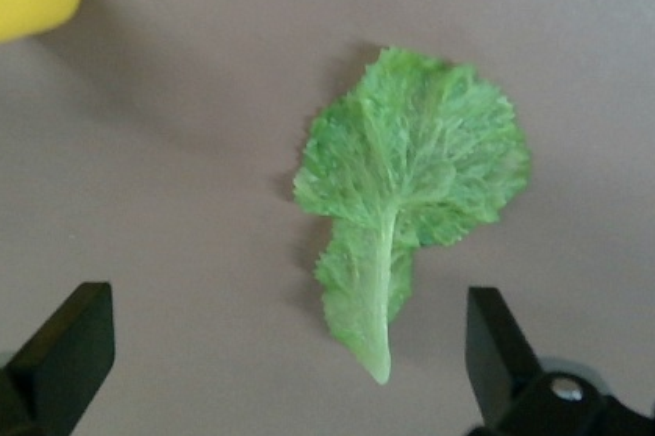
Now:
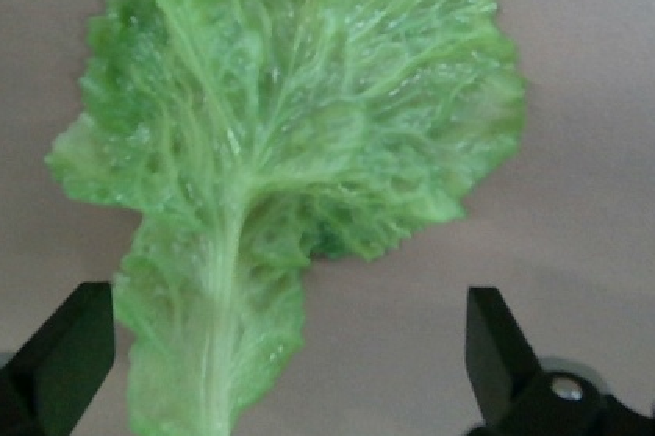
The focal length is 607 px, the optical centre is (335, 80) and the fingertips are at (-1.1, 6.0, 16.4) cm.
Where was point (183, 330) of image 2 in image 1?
[361, 281]
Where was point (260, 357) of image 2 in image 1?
[392, 298]
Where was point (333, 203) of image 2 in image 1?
[430, 215]
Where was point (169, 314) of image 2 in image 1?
[352, 274]
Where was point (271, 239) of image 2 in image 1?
[403, 233]
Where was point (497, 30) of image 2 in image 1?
[516, 126]
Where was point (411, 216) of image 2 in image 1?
[473, 220]
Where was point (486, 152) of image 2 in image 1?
[512, 187]
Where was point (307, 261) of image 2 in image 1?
[419, 245]
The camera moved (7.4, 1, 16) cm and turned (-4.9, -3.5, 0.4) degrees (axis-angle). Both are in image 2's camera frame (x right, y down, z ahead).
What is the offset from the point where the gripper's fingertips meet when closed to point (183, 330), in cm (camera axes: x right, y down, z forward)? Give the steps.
Match in image 1: (361, 281)
Lens distortion: small
With the camera's turn undone = (361, 281) rotated by (4.9, 3.5, -0.4) degrees = (398, 225)
Disparity in x = 398 - 183 = 215 px
Pixels from centre = 398 - 335 = 63 px
Depth = (focal length * move right - pixels from centre * move ahead) / disparity = (607 * 7.4 - 63 * 16) / 215 = (4491.8 - 1008) / 215 = 3483.8 / 215 = 16.2 cm
Right of the camera = (x - centre x) * depth / focal length = (183 - 335) * 16.2 / 607 = -4.1 cm
Down from the camera = (y - centre y) * depth / focal length = (330 - 80) * 16.2 / 607 = 6.7 cm
Offset = (right, down, depth) - fingertips = (-4.1, 6.7, 16.2) - (-1.1, 6.0, 16.4) = (-3.0, 0.7, -0.2) cm
Between the fingers? maybe
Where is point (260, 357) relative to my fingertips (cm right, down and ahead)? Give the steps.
Match in image 1: (392, 298)
Lens distortion: small
With the camera's turn undone = (392, 298) rotated by (4.9, 3.5, -0.4) degrees = (429, 242)
Disparity in x = 429 - 260 = 169 px
Pixels from centre = 429 - 335 = 94 px
Depth = (focal length * move right - pixels from centre * move ahead) / disparity = (607 * 7.4 - 94 * 16) / 169 = (4491.8 - 1504) / 169 = 2987.8 / 169 = 17.7 cm
Right of the camera = (x - centre x) * depth / focal length = (260 - 335) * 17.7 / 607 = -2.2 cm
Down from the camera = (y - centre y) * depth / focal length = (357 - 80) * 17.7 / 607 = 8.1 cm
Offset = (right, down, depth) - fingertips = (-2.2, 8.1, 17.7) - (-1.1, 6.0, 16.4) = (-1.1, 2.1, 1.3) cm
Between the fingers? no
